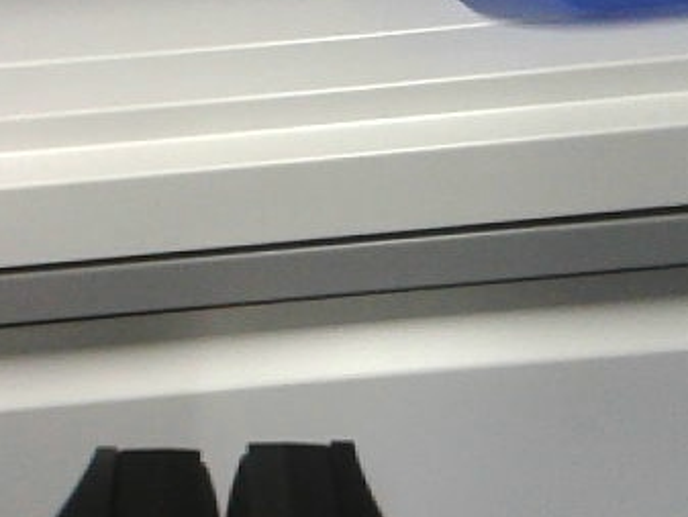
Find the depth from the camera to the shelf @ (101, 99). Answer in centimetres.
Approximately 29.8 centimetres.
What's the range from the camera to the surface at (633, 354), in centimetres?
Approximately 31.2 centimetres.
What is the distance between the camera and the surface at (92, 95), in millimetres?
Roughly 303 millimetres from the viewpoint.
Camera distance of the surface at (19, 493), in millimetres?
It's 306 millimetres away.
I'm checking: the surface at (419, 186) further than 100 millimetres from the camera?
Yes
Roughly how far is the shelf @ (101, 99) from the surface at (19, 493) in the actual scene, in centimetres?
Best guess: 12.5 centimetres.
